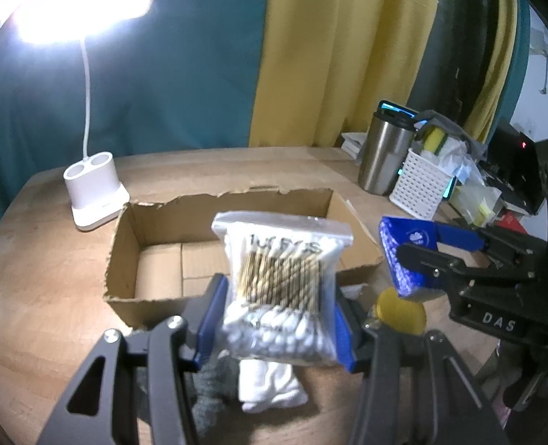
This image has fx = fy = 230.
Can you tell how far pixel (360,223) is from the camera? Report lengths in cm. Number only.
24.2

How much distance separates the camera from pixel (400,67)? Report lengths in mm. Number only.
408

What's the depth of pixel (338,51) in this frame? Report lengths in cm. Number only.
37.7

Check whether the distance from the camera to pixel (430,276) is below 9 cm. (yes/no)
no

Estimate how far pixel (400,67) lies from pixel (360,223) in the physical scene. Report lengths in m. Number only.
0.491

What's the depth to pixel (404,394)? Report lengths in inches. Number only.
5.9

